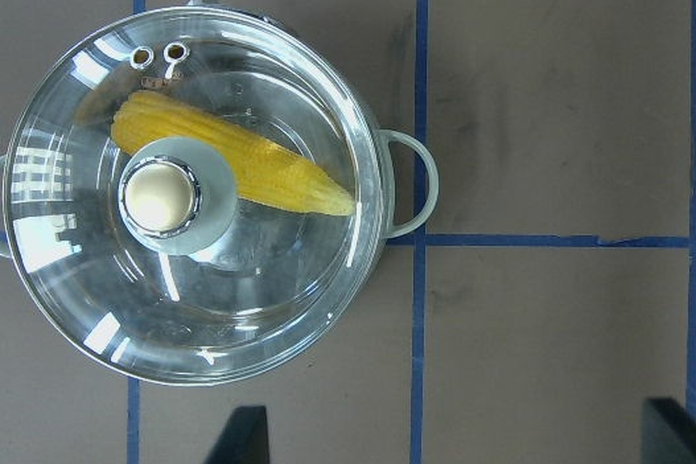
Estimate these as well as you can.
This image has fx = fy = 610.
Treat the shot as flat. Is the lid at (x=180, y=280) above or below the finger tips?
In the shot, the lid at (x=180, y=280) is above the finger tips.
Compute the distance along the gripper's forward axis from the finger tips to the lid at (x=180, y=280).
31.0 cm or so.
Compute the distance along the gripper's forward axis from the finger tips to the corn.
27.7 cm or so.
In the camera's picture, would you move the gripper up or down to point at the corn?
The gripper should go up.
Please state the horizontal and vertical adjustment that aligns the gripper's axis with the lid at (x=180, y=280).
Shift 18.6 cm left and 4.3 cm down.
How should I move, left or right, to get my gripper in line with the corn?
Left.
